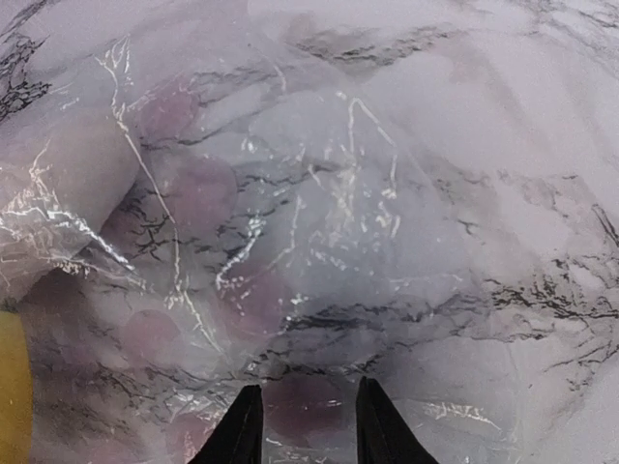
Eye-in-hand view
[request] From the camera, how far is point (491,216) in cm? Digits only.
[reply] 9.9
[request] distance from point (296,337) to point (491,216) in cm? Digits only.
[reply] 7.5
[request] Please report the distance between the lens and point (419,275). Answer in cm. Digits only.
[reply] 9.9
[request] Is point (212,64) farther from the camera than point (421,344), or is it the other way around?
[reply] point (212,64)
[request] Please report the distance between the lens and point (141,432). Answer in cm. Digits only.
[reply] 10.2
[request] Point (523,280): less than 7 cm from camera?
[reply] no
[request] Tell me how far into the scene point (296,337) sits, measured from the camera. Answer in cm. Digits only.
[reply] 10.1
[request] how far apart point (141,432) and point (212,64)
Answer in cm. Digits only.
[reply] 14.8
